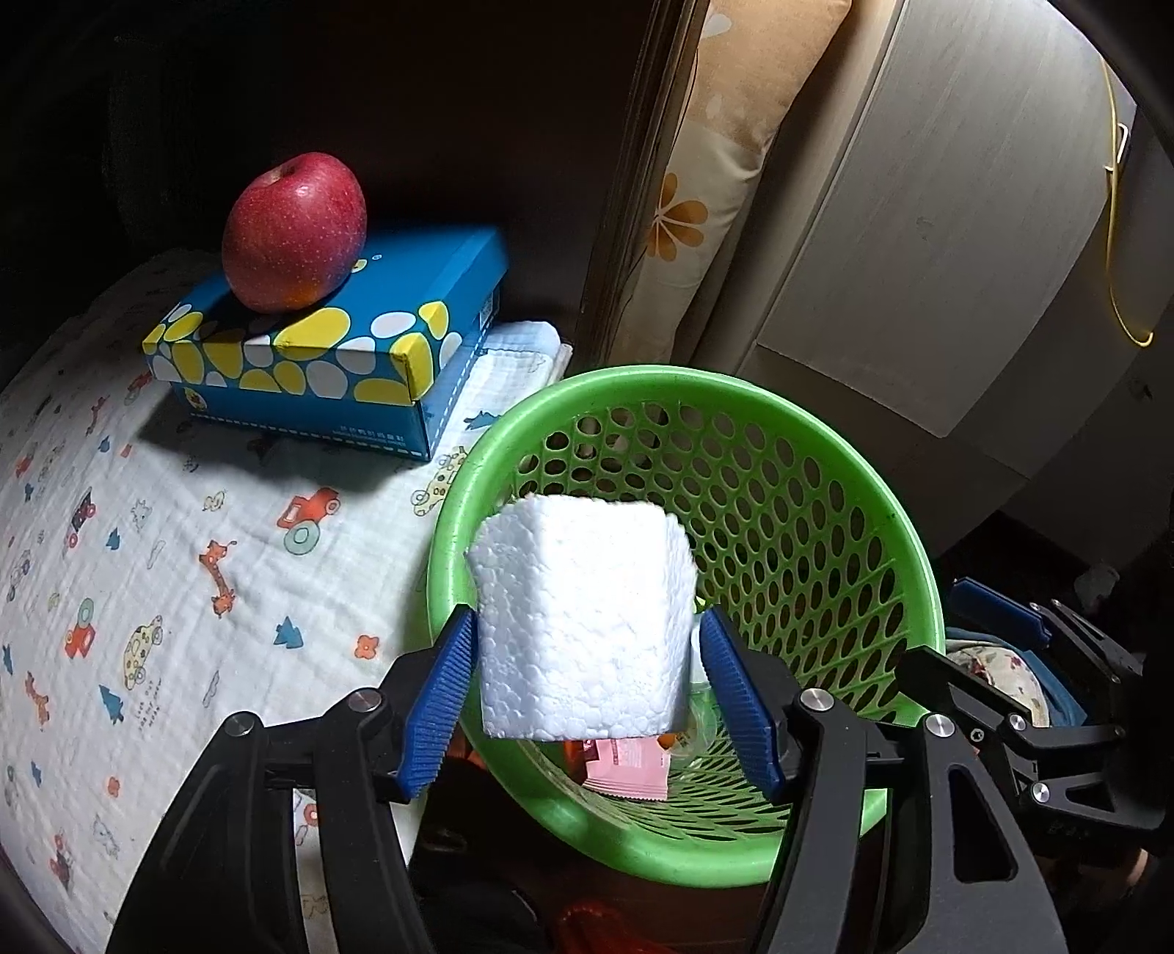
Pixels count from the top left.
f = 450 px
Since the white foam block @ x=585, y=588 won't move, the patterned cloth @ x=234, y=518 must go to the right in the image to meet it.
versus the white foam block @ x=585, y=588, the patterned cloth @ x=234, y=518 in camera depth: farther
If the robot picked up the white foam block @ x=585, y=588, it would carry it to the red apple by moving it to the left in the frame.
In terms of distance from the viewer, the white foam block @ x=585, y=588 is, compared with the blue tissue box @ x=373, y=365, closer.
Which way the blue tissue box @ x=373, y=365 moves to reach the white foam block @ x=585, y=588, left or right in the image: right.
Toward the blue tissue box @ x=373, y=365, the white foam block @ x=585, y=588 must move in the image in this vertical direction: up.
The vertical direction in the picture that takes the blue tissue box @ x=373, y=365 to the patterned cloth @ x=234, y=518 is down.
